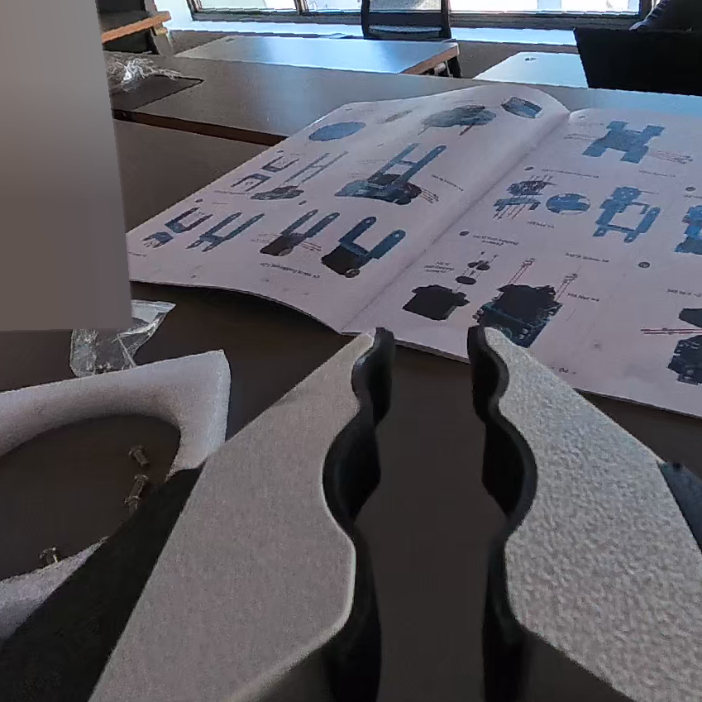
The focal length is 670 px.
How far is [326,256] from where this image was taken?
1.144ft

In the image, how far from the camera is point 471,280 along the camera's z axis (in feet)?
1.036

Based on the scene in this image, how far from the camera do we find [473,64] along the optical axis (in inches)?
113.18

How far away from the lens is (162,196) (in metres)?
0.498

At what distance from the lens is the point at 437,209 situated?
1.238 feet

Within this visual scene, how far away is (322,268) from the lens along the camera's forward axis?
0.342m

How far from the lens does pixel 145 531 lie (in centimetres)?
8.7

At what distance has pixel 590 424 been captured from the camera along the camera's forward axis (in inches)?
3.87

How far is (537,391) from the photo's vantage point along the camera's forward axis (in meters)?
0.107
